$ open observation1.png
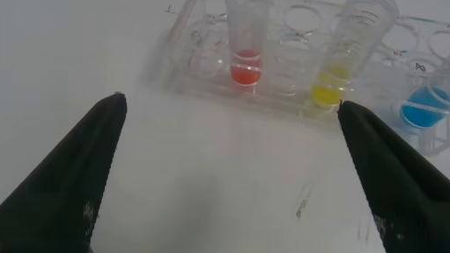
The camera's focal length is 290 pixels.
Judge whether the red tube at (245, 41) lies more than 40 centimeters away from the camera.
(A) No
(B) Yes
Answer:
(A) No
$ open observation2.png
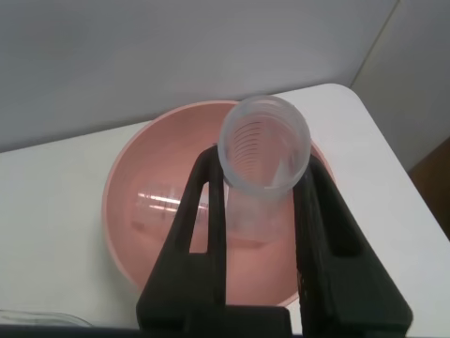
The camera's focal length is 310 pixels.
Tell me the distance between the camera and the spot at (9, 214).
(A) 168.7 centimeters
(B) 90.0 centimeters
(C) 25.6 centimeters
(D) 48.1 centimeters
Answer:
(C) 25.6 centimeters
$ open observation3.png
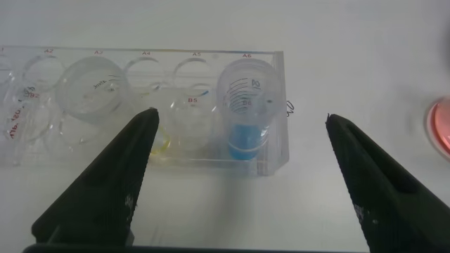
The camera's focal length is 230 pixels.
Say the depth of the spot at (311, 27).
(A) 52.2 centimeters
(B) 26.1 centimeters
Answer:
(B) 26.1 centimeters
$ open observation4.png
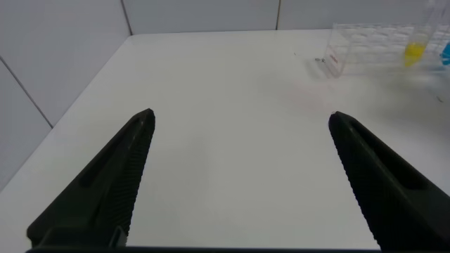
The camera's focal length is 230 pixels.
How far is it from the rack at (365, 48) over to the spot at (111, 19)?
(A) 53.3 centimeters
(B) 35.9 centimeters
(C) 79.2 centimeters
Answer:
(A) 53.3 centimeters
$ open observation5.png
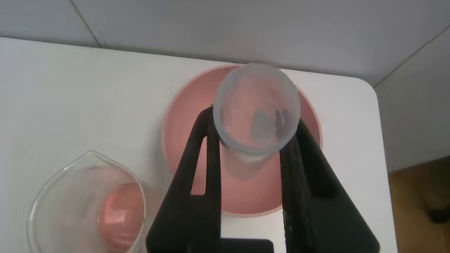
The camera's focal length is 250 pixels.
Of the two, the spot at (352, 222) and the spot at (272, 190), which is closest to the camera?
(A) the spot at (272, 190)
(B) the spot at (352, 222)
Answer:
(B) the spot at (352, 222)
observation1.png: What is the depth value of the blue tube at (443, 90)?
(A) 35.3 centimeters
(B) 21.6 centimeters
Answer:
(B) 21.6 centimeters
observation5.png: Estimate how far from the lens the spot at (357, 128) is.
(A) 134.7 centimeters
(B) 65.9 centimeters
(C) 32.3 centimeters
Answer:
(C) 32.3 centimeters
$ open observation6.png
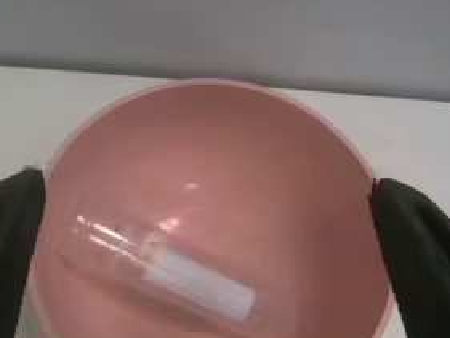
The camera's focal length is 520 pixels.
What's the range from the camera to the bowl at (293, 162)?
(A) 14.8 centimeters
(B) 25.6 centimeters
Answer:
(B) 25.6 centimeters
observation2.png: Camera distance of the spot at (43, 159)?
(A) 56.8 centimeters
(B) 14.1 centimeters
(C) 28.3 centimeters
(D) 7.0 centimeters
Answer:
(C) 28.3 centimeters
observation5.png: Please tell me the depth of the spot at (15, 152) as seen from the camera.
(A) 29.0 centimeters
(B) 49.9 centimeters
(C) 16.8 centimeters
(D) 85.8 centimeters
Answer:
(A) 29.0 centimeters
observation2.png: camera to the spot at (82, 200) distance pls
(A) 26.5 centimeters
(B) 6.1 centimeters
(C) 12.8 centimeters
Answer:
(A) 26.5 centimeters
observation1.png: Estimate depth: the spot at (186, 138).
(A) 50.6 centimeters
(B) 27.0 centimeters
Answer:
(B) 27.0 centimeters
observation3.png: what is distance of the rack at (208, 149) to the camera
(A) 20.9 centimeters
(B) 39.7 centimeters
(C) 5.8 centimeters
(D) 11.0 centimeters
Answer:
(A) 20.9 centimeters
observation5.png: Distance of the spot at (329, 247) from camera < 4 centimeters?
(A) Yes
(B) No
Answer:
(B) No
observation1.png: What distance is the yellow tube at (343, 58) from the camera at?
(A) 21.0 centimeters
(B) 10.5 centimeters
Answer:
(A) 21.0 centimeters
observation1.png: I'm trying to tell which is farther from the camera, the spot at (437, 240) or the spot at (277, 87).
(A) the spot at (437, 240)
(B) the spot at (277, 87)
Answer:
(B) the spot at (277, 87)
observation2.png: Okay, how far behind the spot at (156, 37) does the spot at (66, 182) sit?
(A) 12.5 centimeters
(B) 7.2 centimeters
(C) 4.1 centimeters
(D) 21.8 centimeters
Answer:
(C) 4.1 centimeters
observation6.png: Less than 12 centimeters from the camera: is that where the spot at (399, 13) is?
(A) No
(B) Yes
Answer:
(A) No
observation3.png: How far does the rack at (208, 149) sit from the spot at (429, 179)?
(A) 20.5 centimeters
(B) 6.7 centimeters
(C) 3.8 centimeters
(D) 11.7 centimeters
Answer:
(A) 20.5 centimeters
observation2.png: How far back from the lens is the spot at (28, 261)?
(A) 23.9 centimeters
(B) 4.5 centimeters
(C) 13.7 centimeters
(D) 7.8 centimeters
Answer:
(A) 23.9 centimeters
